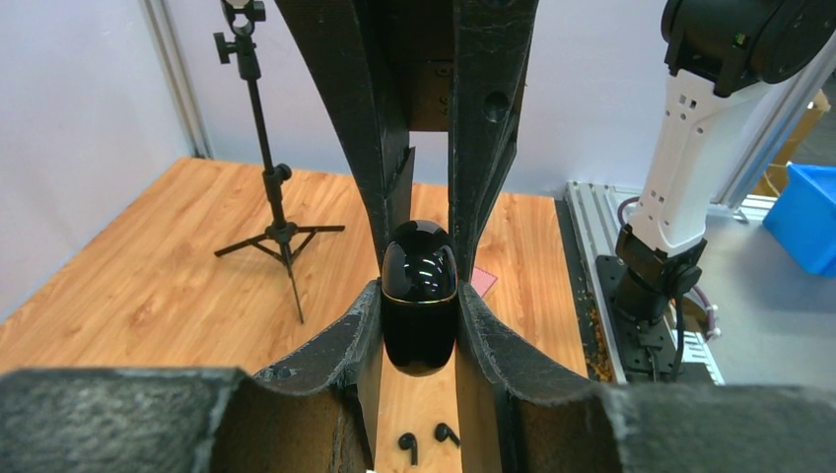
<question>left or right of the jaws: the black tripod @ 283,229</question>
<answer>left</answer>
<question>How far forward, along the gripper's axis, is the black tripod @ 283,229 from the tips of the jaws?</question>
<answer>0.281 m</answer>
